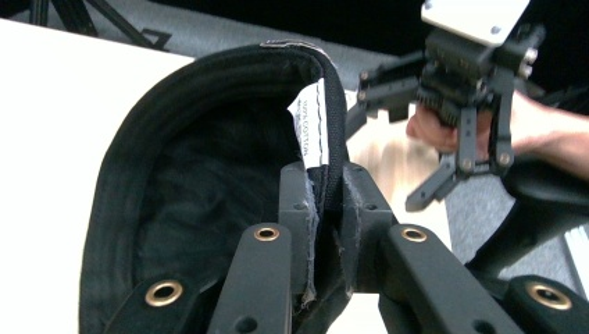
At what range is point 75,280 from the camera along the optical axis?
0.232m

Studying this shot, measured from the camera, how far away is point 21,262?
0.235 metres

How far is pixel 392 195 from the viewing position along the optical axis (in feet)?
1.034

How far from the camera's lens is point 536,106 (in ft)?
0.903

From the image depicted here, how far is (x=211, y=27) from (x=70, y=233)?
1.627 m

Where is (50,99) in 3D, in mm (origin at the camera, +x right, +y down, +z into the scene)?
(-268, -74, 328)

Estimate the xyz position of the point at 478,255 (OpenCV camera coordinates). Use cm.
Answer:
(32.4, 15.5, 52.8)

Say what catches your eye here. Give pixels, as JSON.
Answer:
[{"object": "cap", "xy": [209, 139]}]

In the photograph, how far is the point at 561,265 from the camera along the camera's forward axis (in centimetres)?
110.4

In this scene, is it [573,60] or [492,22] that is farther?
[573,60]

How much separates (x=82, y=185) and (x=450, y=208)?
46.78 inches

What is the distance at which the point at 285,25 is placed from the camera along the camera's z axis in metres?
1.362

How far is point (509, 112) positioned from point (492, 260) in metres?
0.404

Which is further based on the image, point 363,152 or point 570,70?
point 570,70

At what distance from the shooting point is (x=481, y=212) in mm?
1164

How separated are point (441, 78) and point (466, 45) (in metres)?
0.030

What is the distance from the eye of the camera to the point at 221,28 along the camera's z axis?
5.358ft

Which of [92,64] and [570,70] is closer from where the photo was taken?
[92,64]
